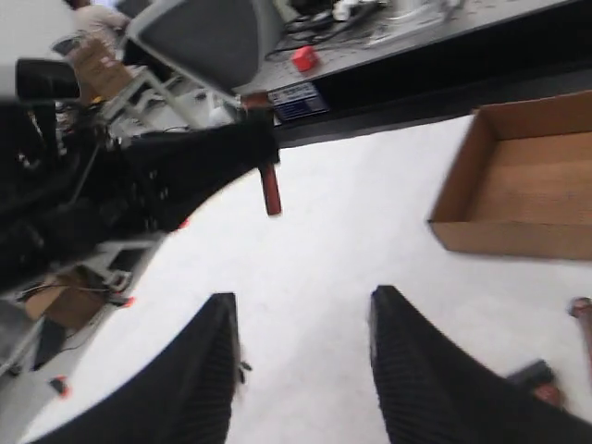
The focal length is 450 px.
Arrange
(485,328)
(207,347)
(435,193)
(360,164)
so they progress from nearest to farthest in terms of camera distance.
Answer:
1. (207,347)
2. (485,328)
3. (435,193)
4. (360,164)

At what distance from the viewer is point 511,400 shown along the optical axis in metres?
0.074

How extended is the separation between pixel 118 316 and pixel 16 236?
59.8cm

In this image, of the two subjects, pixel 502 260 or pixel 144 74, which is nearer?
pixel 502 260

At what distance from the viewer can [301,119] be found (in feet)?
2.899

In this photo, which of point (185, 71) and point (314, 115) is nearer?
point (314, 115)

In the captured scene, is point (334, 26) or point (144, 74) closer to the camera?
point (334, 26)

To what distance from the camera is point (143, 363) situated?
2.110 feet

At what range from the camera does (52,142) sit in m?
0.238

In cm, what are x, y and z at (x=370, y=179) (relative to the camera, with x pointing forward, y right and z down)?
(60.7, 9.2, -3.0)

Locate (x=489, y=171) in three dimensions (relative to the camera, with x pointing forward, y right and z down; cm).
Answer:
(48.8, 20.1, -3.3)

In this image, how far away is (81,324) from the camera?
250.5cm

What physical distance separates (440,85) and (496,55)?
0.093 meters

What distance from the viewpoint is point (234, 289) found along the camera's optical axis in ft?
2.060

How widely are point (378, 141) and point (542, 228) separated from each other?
0.321 meters

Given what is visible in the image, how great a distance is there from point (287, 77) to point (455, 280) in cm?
56.5

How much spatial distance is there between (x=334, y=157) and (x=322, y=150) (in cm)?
4.4

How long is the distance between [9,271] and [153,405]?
0.644 ft

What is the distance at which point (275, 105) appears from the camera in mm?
922

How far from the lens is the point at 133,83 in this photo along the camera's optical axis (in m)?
2.717

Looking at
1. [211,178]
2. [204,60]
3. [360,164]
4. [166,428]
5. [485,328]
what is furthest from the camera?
[204,60]

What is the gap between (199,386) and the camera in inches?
3.73

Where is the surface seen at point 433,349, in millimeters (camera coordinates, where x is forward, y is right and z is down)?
(91, 26, 29)
